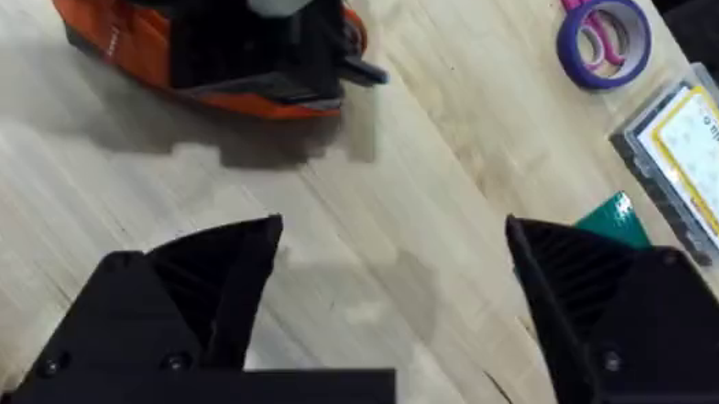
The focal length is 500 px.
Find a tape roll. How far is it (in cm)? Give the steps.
Position in the image: (612, 4)
Edges: (558, 42), (651, 42)
Size in pixels = 651 - 558 = 93 px
Real size: about 10.4 cm
Distance = focal length * real size / size in pixels = 500 * 10.4 / 93 = 55.9 cm
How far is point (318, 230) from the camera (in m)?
0.451
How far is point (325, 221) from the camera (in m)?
0.454
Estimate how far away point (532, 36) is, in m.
0.532
